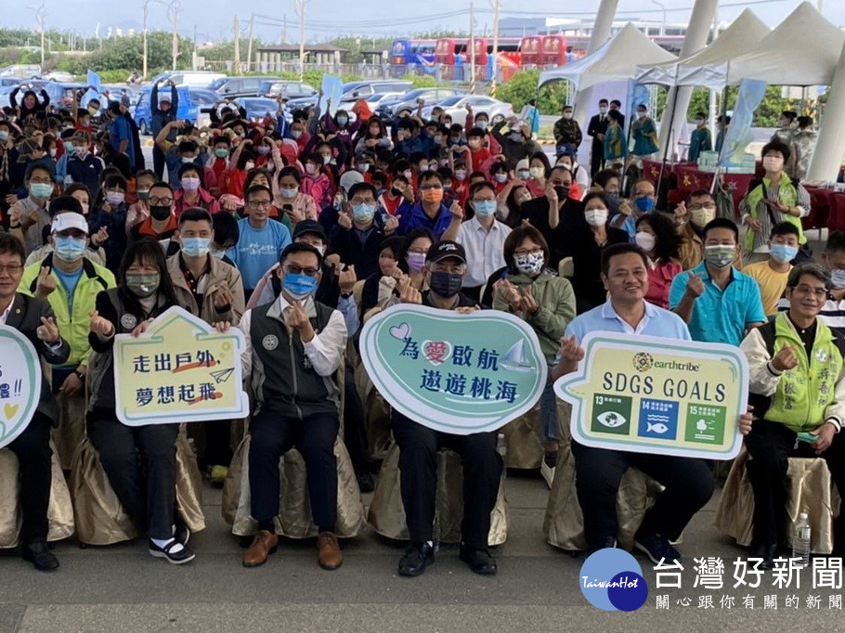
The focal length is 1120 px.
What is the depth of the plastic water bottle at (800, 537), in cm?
507.8
